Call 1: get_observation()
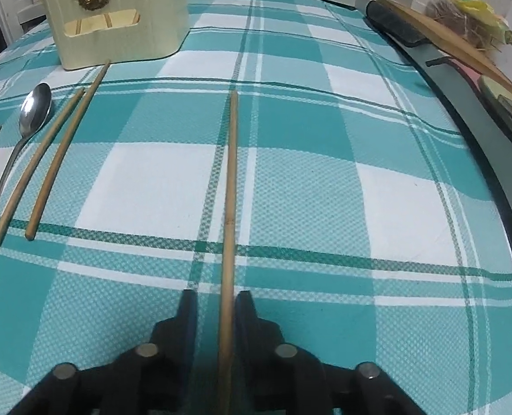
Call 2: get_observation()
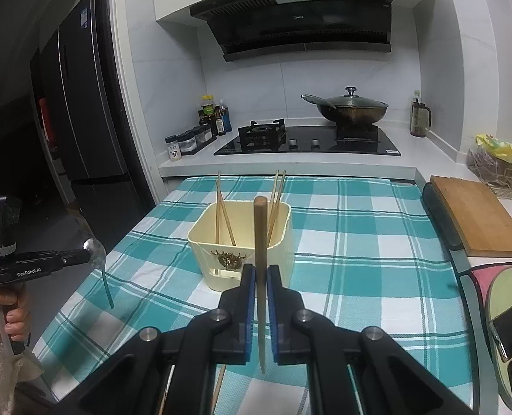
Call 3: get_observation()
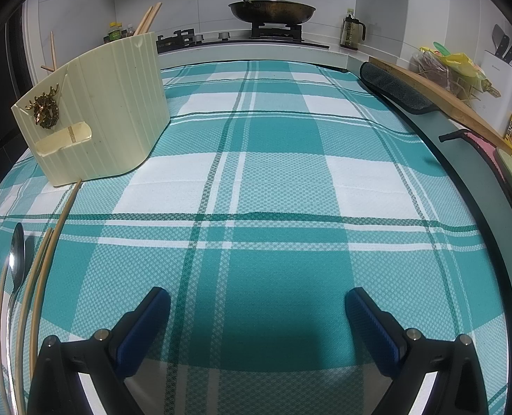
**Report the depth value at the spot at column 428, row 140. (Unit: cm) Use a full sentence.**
From the viewpoint of this photo, the spot at column 428, row 140 is 21.9 centimetres away.

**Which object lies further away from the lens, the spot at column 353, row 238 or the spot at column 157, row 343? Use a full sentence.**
Seen from the camera, of the spot at column 353, row 238 and the spot at column 157, row 343 the further one is the spot at column 353, row 238.

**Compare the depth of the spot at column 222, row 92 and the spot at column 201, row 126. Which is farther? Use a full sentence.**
For the spot at column 222, row 92 versus the spot at column 201, row 126, the deeper object is the spot at column 222, row 92.

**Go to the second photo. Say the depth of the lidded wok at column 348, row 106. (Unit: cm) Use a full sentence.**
The z-distance from the camera to the lidded wok at column 348, row 106 is 72.9 centimetres.

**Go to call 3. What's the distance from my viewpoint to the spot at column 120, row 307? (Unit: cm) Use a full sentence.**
Along the camera's viewing axis, the spot at column 120, row 307 is 9.8 centimetres out.

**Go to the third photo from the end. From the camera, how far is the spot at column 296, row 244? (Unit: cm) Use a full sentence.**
Seen from the camera, the spot at column 296, row 244 lies at a depth of 14.7 centimetres.

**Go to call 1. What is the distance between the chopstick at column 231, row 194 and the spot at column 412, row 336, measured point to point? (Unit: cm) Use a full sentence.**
The Euclidean distance from the chopstick at column 231, row 194 to the spot at column 412, row 336 measures 13.5 centimetres.

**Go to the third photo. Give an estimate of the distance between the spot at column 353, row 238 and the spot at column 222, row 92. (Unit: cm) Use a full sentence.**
The distance from the spot at column 353, row 238 to the spot at column 222, row 92 is 30.1 centimetres.

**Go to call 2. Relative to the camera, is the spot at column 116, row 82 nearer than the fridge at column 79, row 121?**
Yes.

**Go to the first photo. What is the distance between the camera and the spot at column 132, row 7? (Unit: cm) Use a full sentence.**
Relative to the camera, the spot at column 132, row 7 sits at a depth of 20.4 centimetres.

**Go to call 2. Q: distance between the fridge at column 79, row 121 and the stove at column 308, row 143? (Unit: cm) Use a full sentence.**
The 3D distance between the fridge at column 79, row 121 and the stove at column 308, row 143 comes to 119.5 centimetres.

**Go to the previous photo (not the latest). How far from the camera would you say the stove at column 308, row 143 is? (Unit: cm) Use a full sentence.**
In camera coordinates, the stove at column 308, row 143 has a depth of 87.1 centimetres.

